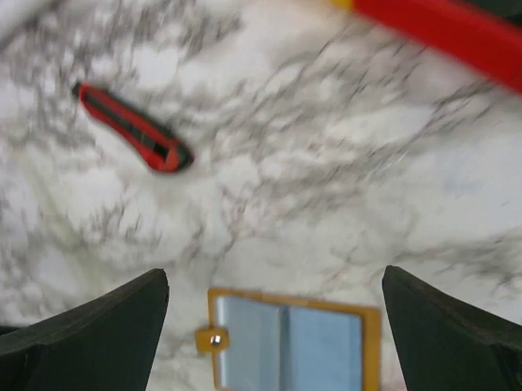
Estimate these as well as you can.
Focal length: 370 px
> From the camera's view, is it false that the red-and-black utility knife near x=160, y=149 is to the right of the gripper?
yes
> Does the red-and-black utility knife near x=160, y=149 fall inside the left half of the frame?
yes
